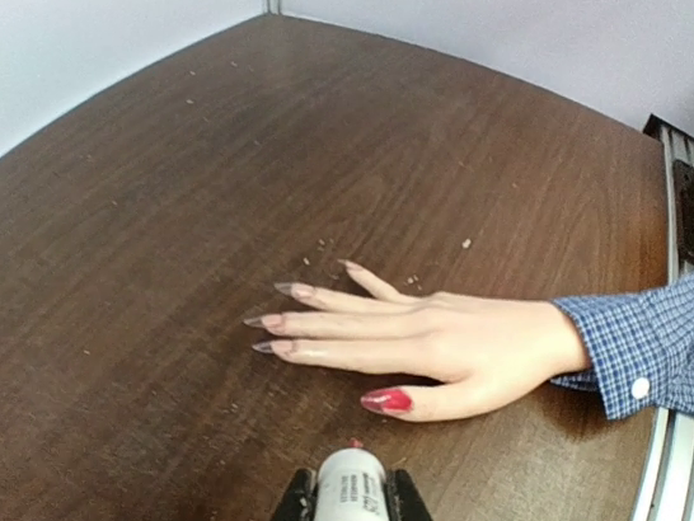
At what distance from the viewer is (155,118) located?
17.26 inches

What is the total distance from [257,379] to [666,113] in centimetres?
65.6

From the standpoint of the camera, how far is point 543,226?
0.34 metres

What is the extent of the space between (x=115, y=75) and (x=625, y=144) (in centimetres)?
71.1

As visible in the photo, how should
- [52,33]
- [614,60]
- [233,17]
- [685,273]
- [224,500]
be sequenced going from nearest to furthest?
[224,500], [685,273], [52,33], [614,60], [233,17]

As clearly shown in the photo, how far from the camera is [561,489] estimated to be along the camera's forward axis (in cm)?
20.4

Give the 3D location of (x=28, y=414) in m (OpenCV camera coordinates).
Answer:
(-0.210, 0.101, 0.216)

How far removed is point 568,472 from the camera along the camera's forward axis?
211 mm

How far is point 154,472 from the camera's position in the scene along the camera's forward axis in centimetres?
20.5

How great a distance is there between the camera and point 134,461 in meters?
0.21

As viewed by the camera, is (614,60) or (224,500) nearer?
(224,500)

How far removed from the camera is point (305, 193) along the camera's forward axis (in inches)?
14.06

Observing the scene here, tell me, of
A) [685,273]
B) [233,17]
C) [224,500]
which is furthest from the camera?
[233,17]

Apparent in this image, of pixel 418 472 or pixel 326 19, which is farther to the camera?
pixel 326 19

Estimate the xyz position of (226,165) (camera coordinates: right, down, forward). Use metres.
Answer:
(-0.111, -0.088, 0.380)

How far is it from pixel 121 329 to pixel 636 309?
33.7 centimetres

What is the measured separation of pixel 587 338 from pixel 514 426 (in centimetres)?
6.8

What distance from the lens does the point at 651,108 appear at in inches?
19.83

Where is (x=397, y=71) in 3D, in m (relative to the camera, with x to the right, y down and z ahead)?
(0.066, -0.249, 0.527)

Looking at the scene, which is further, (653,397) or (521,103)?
(521,103)

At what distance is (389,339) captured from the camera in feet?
0.76

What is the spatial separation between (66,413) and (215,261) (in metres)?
0.15

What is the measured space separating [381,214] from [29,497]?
0.33 m
